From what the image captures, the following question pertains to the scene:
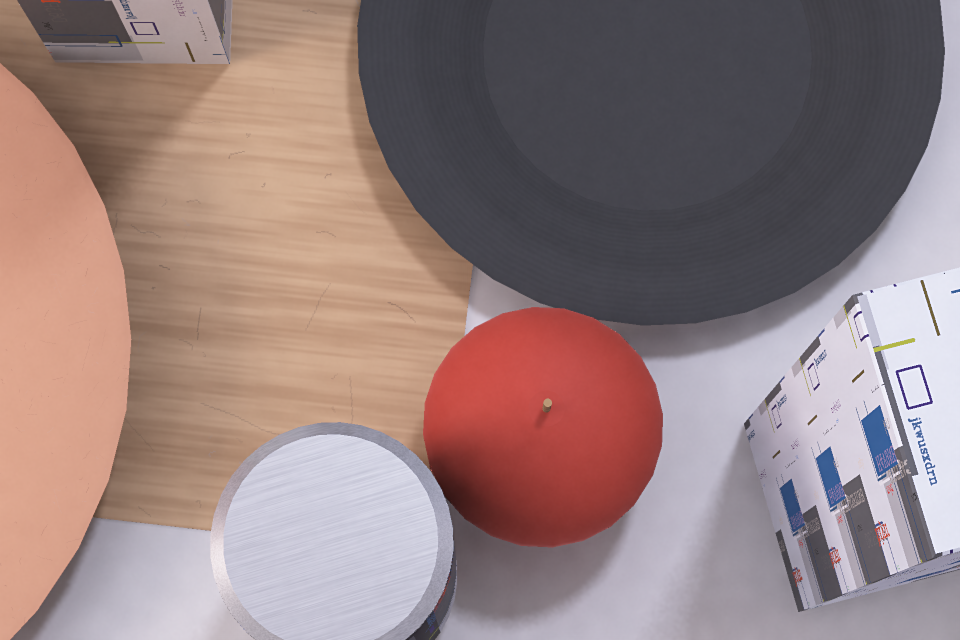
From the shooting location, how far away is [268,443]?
0.54 meters

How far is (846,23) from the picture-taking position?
68.5 centimetres

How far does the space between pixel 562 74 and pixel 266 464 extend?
0.21m

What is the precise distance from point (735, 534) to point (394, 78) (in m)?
0.19

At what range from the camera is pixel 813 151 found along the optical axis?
676 millimetres

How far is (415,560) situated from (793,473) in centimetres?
13.2

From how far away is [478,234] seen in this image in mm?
662

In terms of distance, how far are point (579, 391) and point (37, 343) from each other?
0.615ft

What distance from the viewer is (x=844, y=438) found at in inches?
20.48

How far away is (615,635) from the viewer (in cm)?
65.1

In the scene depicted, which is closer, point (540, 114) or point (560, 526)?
point (560, 526)

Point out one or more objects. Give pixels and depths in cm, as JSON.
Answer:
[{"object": "can", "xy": [334, 539], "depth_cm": 53.5}]

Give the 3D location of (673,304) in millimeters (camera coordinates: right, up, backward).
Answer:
(64, 5, -657)

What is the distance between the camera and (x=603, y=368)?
0.60 m

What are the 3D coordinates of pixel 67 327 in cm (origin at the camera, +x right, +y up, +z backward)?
(-13.6, -0.2, -65.5)

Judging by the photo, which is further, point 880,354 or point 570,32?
point 570,32

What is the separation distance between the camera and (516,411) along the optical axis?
596 mm

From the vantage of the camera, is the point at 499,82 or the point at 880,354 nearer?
the point at 880,354
